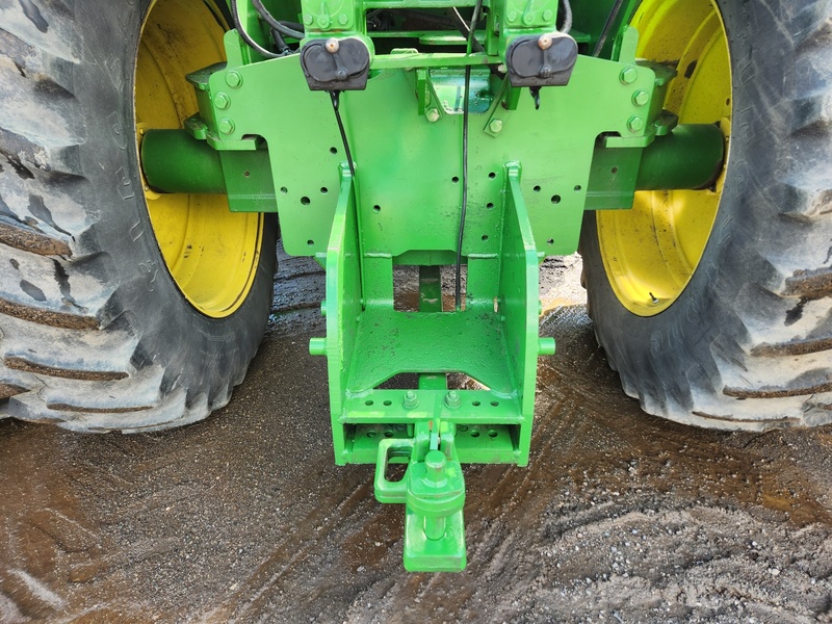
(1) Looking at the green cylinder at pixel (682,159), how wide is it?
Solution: 0.16 m
